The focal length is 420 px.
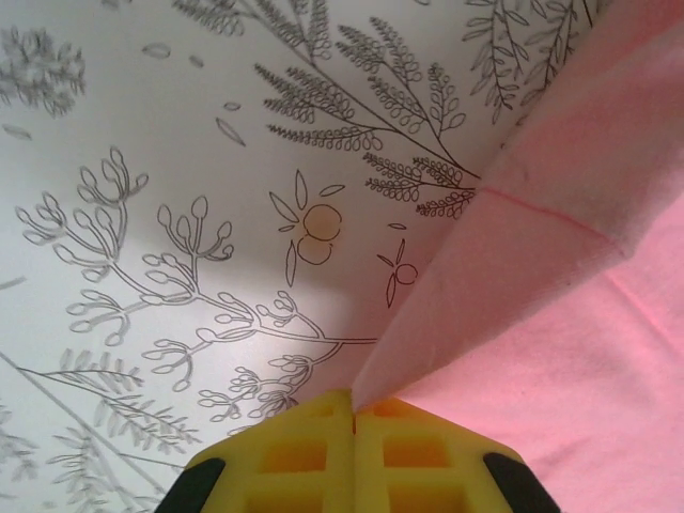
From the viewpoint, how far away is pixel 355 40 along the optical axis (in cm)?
10.1

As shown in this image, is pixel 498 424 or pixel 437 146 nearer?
pixel 437 146

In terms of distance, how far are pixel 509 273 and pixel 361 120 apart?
2.13 inches

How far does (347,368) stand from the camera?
0.431 ft

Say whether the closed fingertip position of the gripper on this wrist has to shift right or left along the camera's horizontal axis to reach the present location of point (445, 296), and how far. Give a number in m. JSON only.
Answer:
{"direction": "right", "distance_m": 0.024}

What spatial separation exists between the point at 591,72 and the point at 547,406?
10.1 centimetres

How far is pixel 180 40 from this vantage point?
0.096 m

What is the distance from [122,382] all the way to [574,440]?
15.2cm

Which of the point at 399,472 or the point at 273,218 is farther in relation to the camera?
the point at 273,218

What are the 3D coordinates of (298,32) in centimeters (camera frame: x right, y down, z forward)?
(-1.1, -5.4, 9.9)

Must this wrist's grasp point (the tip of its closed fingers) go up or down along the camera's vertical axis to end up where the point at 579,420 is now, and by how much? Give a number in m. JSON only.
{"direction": "down", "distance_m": 0.022}

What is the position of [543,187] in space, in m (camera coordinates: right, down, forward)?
(0.050, -0.018, 0.105)

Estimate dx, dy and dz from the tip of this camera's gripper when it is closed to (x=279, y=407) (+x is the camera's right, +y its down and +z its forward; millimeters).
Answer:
(-23, 14, 40)

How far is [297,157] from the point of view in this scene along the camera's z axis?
0.108 m

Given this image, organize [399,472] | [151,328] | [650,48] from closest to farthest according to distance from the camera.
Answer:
[399,472], [650,48], [151,328]

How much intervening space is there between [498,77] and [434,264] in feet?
0.170

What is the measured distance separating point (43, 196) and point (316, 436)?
0.298 feet

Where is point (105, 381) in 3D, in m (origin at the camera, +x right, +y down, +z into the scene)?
(-0.072, 0.037, 0.123)

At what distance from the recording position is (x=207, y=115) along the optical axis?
0.102m

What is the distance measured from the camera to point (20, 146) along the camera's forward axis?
100 millimetres

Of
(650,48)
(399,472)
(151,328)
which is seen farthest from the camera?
(151,328)

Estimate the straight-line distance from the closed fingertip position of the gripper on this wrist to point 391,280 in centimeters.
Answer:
4.2

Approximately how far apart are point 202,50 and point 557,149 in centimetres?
9.0

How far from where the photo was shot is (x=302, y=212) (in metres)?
0.113

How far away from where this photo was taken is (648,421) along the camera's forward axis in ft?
0.481

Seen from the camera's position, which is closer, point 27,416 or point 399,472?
point 399,472

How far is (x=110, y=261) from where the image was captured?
111mm
